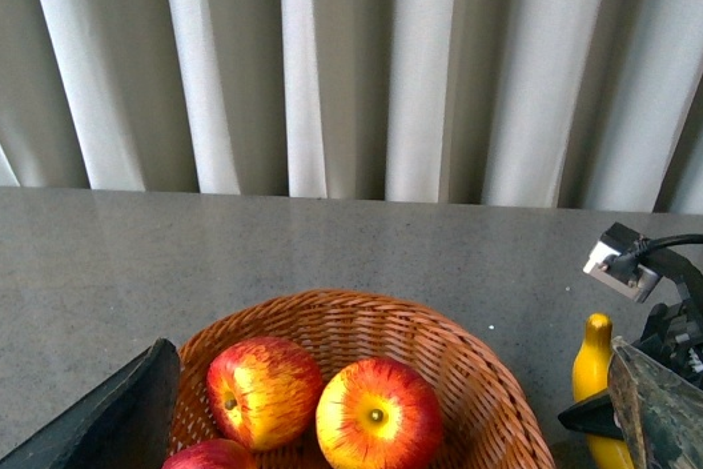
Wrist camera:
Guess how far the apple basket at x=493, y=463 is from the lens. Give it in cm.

30.6 cm

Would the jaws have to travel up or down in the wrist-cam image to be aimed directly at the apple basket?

Down

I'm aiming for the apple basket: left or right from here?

Right

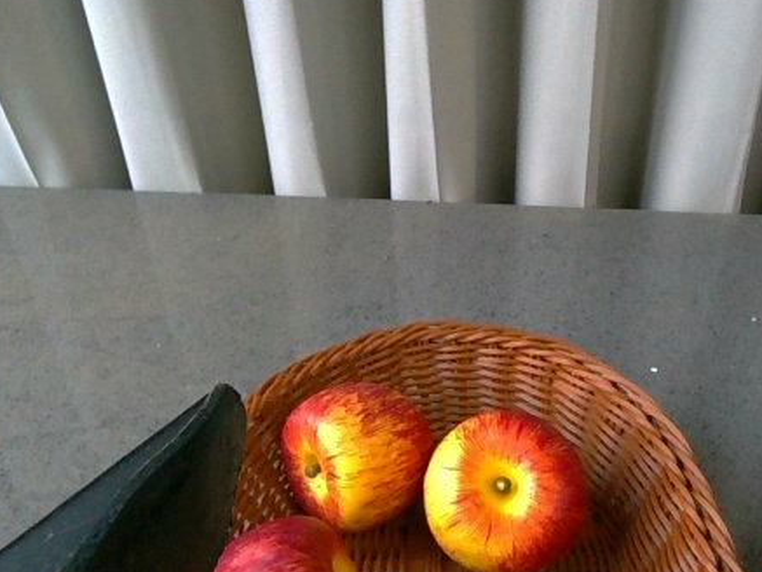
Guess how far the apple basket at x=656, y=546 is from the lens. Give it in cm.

30.5 cm

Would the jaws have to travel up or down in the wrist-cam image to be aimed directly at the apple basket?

Down

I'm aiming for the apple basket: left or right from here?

Right

